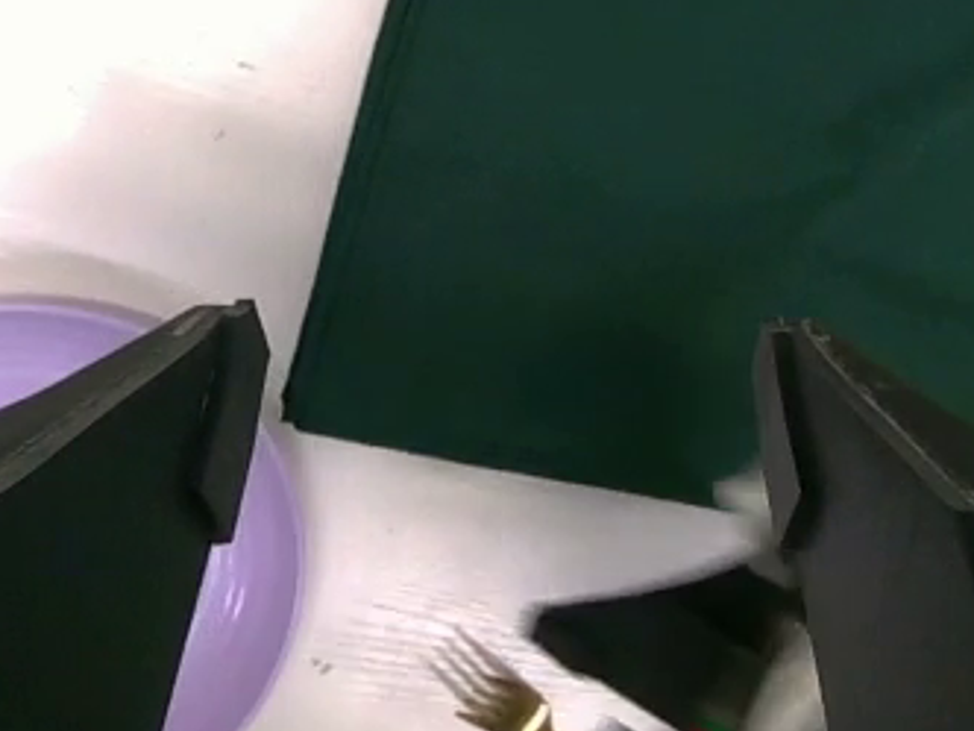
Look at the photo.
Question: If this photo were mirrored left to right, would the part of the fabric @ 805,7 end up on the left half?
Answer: Yes.

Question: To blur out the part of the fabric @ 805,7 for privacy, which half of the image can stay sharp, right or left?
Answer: Left.

